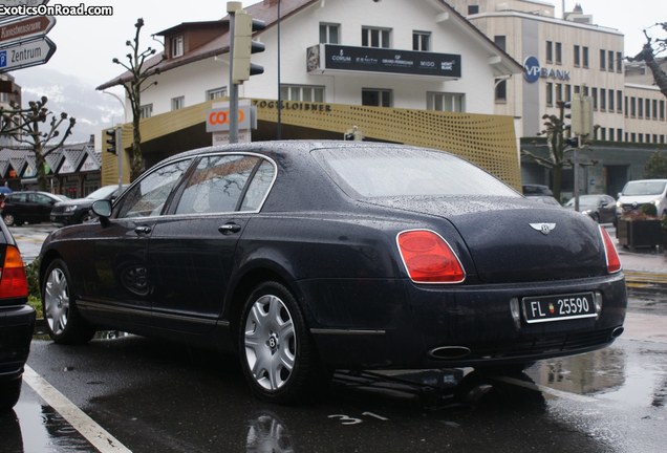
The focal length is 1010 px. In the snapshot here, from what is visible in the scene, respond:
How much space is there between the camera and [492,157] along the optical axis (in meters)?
49.0

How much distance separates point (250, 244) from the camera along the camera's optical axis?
573 centimetres

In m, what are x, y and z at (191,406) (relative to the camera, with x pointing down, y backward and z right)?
(0.99, -5.54, -0.78)

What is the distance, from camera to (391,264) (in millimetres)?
4961

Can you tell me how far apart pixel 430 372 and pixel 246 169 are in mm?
1716

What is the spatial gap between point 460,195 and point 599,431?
5.11ft

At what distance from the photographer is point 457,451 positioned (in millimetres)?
4527

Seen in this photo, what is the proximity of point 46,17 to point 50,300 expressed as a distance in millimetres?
3080

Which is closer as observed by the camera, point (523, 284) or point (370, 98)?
point (523, 284)

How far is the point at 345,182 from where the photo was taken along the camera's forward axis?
561 cm

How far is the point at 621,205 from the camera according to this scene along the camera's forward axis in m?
32.5

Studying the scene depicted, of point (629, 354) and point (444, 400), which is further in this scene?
point (629, 354)

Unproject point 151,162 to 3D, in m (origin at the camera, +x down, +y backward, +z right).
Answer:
(-3.38, -52.91, -9.52)

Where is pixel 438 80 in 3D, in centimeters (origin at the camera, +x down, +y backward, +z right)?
(-715, -4944, 515)

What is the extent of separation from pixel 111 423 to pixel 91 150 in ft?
186

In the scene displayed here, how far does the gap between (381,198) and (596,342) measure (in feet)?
4.55

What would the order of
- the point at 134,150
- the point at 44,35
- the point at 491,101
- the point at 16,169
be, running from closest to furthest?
1. the point at 44,35
2. the point at 134,150
3. the point at 491,101
4. the point at 16,169

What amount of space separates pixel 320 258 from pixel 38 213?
39400 millimetres

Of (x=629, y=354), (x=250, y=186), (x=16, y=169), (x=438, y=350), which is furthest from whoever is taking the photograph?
(x=16, y=169)

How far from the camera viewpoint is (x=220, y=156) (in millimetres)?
6551

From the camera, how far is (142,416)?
17.3ft

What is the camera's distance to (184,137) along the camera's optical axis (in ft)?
156

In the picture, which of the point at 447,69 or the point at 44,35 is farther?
the point at 447,69
